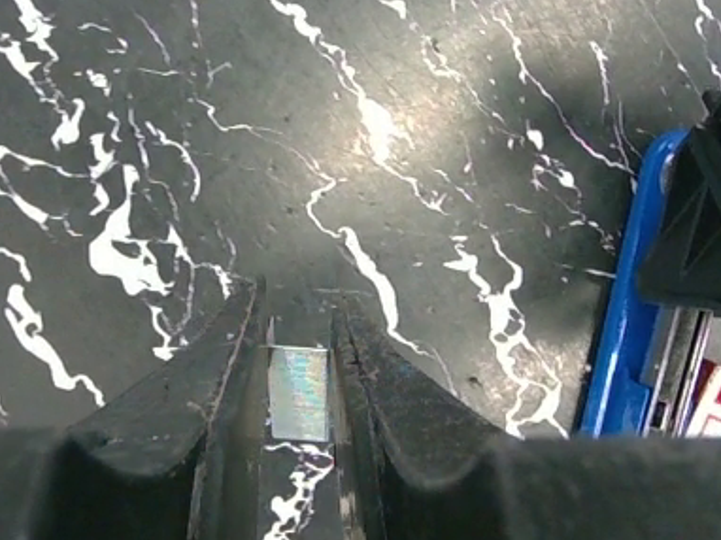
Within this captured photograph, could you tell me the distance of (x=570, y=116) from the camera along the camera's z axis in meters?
0.323

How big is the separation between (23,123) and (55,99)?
0.018 metres

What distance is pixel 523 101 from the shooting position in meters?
0.322

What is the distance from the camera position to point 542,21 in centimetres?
31.9

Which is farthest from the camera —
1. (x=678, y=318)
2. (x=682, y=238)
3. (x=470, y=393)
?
(x=470, y=393)

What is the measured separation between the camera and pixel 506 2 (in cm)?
31.8

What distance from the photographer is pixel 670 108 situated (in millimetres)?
324

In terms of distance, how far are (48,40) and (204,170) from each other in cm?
9.2

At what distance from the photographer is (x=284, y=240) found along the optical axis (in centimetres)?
32.3

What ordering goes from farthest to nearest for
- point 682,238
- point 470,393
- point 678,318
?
1. point 470,393
2. point 678,318
3. point 682,238

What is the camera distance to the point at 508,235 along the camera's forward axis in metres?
0.326

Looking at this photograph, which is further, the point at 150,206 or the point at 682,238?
the point at 150,206

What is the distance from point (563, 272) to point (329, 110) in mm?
123

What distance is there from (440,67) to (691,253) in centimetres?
12.7

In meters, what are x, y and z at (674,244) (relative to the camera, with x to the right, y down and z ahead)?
(0.115, -0.010, 0.280)

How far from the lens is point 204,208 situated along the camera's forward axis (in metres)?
0.321

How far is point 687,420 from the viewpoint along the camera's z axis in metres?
0.317

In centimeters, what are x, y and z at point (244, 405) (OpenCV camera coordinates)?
(-1.5, 1.7, 9.3)

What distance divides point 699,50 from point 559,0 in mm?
64

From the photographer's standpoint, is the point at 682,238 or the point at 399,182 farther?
the point at 399,182

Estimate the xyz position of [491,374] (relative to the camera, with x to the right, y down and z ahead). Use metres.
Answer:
(0.056, 0.045, 0.330)

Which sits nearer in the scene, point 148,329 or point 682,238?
point 682,238

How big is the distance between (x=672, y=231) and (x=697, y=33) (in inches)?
3.97
